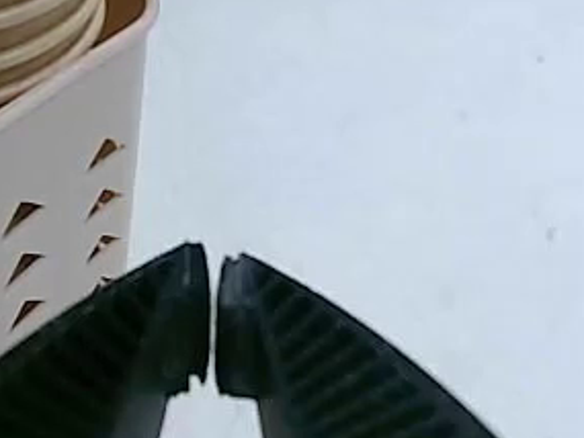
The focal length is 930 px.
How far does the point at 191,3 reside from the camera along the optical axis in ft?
1.477

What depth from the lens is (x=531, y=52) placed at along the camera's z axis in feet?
1.467

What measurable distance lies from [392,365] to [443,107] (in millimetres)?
317

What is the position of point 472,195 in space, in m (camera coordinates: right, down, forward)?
(0.073, -0.010, 0.381)

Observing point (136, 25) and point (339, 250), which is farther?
point (339, 250)

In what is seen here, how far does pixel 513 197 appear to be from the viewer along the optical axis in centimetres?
38.2

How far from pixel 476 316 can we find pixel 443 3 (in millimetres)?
192

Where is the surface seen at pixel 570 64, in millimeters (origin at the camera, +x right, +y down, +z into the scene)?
(132, -74, 444)

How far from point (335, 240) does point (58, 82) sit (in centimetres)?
20.1

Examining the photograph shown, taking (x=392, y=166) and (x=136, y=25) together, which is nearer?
(x=136, y=25)

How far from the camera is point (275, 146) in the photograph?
1.277 ft

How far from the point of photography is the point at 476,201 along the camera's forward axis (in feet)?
1.245

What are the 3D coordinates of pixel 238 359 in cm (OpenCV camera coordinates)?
(-0.7, 1.8, 12.4)

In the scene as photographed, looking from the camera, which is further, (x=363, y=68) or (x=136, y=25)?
(x=363, y=68)

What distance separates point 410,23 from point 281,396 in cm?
37.3

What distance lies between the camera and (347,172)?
0.383m

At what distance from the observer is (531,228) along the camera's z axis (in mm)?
372

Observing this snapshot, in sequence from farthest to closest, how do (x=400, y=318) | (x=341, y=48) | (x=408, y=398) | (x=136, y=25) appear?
(x=341, y=48) > (x=400, y=318) > (x=136, y=25) > (x=408, y=398)

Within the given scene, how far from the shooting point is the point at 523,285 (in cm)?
35.3

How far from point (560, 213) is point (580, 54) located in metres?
0.111

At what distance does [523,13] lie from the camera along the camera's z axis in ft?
1.539

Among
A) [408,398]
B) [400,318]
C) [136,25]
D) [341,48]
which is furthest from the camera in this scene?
[341,48]

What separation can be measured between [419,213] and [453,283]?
1.35 inches
